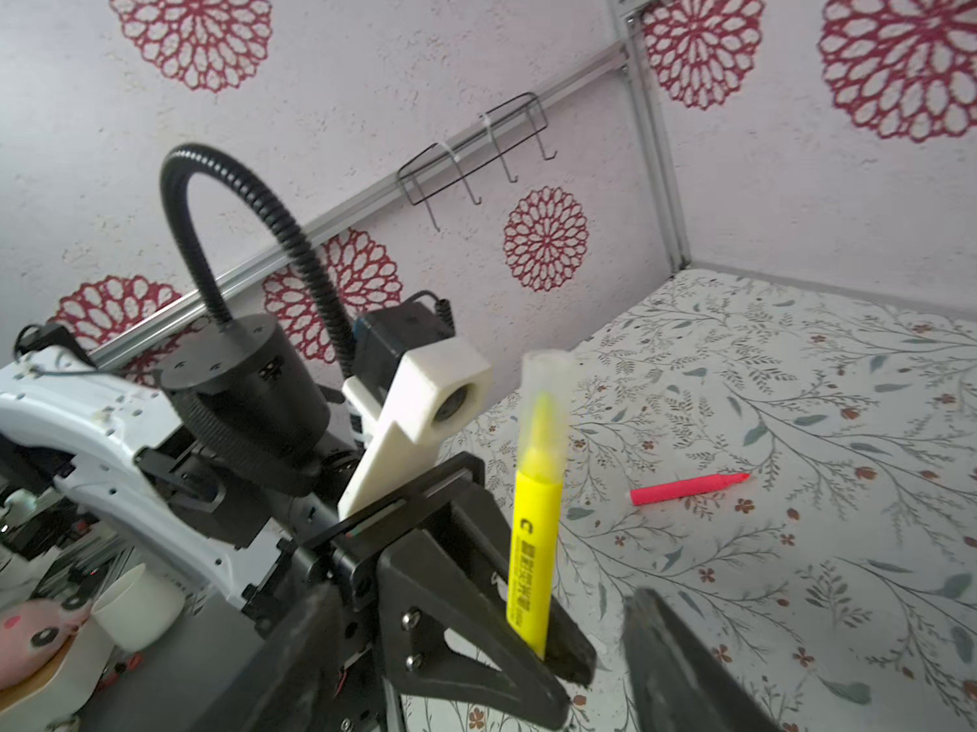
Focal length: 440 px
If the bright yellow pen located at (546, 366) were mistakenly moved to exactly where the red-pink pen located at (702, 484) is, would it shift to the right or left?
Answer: right
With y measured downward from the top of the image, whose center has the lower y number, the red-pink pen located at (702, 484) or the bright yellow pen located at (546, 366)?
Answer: the bright yellow pen
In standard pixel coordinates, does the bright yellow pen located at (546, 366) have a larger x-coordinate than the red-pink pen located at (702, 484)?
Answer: no
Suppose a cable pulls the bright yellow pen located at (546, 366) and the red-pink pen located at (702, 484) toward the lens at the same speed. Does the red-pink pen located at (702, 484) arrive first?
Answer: no
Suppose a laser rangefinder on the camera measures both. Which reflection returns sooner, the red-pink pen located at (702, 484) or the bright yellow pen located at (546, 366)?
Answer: the bright yellow pen
